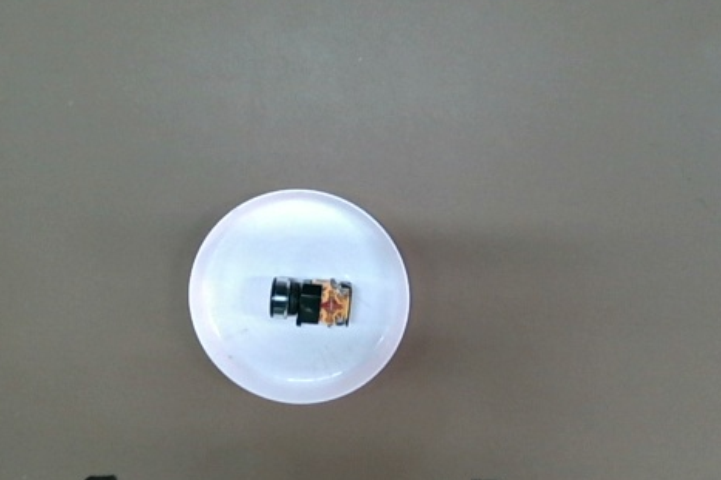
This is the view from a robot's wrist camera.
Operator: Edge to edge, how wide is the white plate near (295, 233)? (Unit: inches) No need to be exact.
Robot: Around 7 inches, I'd say.
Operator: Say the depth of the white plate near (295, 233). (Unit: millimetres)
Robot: Approximately 504 millimetres.
